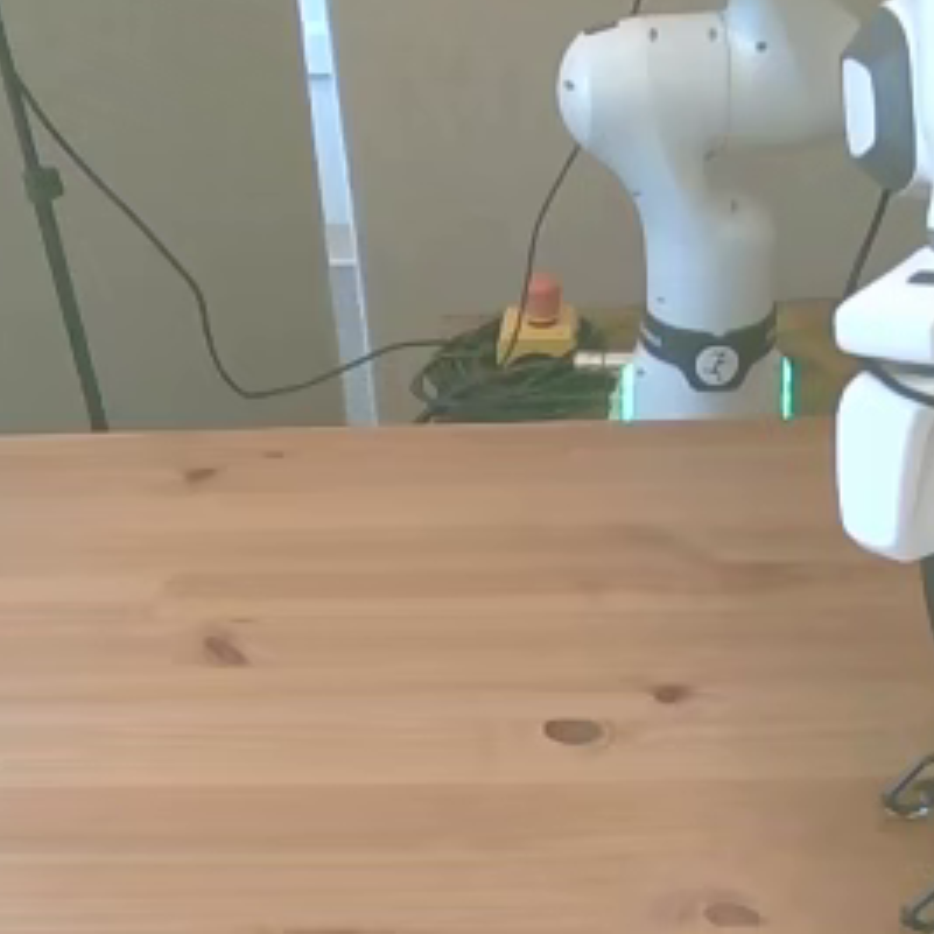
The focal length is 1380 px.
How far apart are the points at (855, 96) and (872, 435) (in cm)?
17.0
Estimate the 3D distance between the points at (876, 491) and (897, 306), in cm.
7.4
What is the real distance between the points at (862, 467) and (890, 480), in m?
0.016
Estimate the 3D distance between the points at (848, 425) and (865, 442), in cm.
1.3
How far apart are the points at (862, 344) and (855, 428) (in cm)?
3.4
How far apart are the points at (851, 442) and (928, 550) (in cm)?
6.4
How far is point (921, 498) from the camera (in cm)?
55.6
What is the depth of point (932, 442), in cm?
55.3
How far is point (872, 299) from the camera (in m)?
0.566
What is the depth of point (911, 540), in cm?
55.9
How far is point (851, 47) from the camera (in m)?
0.618
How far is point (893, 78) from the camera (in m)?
0.585
